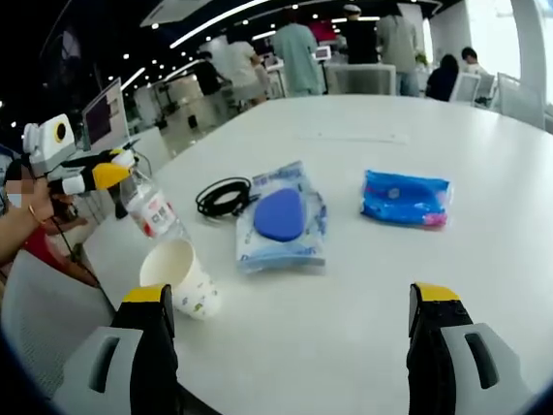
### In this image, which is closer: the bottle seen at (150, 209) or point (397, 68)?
The bottle seen at (150, 209)

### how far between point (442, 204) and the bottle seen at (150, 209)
39 cm

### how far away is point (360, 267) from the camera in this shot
21 cm

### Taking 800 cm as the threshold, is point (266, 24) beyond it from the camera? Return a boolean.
False

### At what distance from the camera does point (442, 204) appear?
21 cm

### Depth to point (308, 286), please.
21 cm

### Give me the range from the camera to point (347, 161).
39 cm

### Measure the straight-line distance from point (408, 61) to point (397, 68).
14 cm

